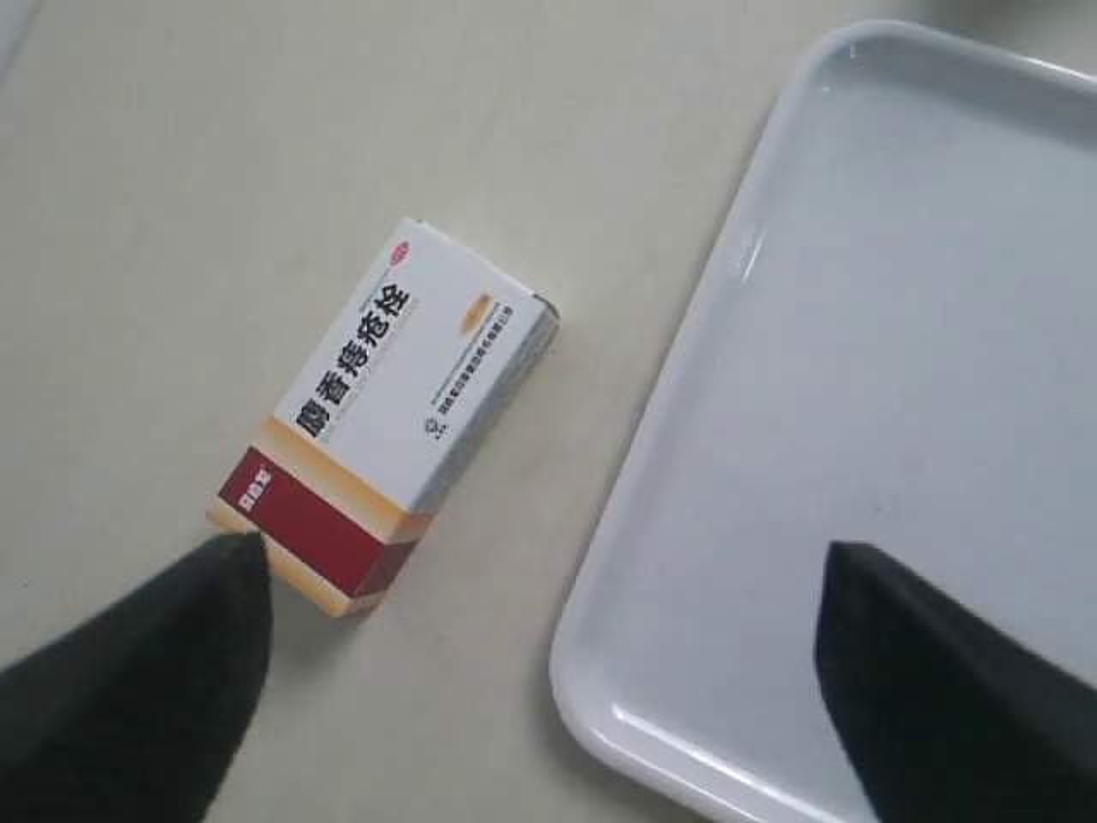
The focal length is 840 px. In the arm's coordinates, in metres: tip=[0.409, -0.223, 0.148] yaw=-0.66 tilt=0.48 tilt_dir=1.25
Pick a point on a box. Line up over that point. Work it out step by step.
Box: pixel (386, 414)
Going straight down, the gripper lands at: (634, 511)
Offset right in the image ≈ -0.079 m
Offset up in the image ≈ 0.031 m
Image right, in the arm's axes = (cos(yaw), sin(yaw)) = (cos(-0.66), sin(-0.66)) = (0.790, -0.613)
Image up, in the arm's axes = (-sin(yaw), cos(yaw)) = (0.613, 0.790)
Move = offset right × image right + offset up × image up = -0.079 × (0.790, -0.613) + 0.031 × (0.613, 0.790) = (-0.043, 0.073) m
New position = tip + move = (0.409, -0.223) + (-0.043, 0.073) = (0.366, -0.150) m
Distance to move = √((-0.043)² + 0.073²) = 0.085 m
Lined up before moving (within 0.02 m)? 0.085 ≥ 0.02, so no
